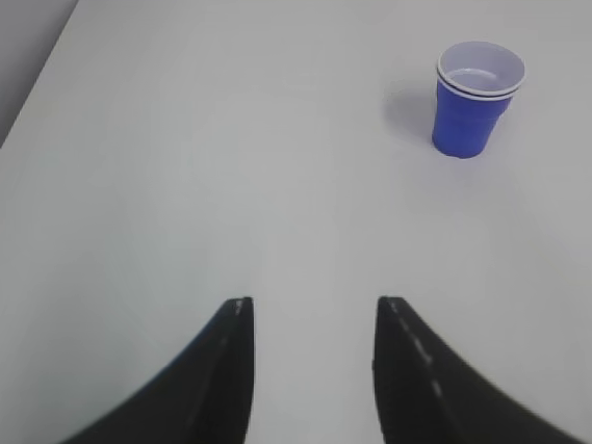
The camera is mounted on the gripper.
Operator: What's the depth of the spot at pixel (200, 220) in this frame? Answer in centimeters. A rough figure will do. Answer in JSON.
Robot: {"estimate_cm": 45}
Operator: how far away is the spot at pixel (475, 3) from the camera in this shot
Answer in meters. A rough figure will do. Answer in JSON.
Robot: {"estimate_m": 0.64}
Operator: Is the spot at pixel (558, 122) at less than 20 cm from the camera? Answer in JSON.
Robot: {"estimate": false}
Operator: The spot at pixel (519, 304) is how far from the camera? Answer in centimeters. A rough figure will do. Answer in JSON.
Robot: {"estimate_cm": 39}
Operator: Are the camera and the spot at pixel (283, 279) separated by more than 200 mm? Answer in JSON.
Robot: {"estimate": true}
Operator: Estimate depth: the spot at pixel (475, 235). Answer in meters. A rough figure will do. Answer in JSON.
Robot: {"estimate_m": 0.43}
